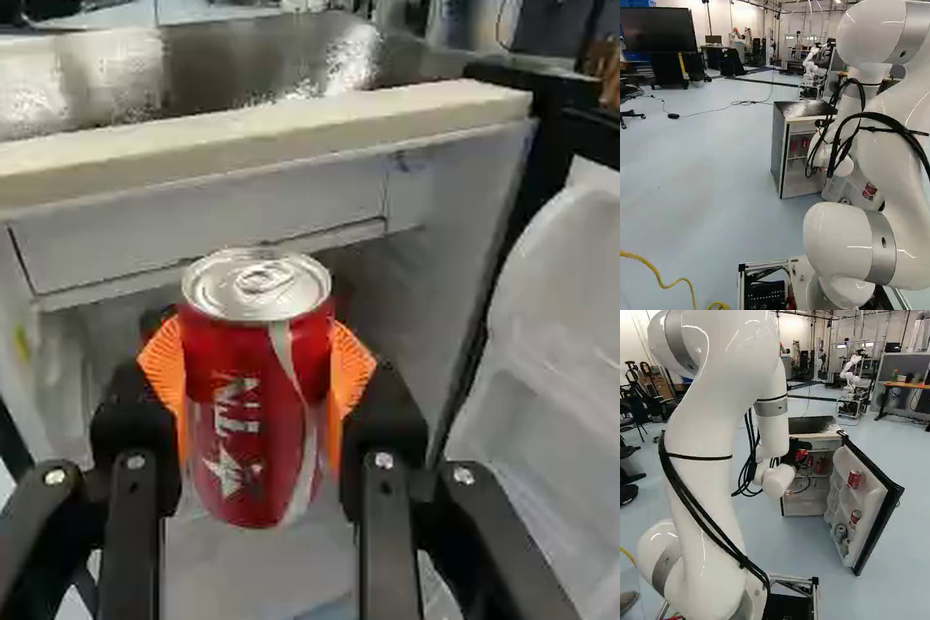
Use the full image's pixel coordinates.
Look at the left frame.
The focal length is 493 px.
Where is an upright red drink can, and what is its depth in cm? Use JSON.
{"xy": [255, 412], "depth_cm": 16.9}
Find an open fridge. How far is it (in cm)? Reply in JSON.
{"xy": [205, 166], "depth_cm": 30.5}
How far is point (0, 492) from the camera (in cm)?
91.1
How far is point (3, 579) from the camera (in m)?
0.10
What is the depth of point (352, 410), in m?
0.14
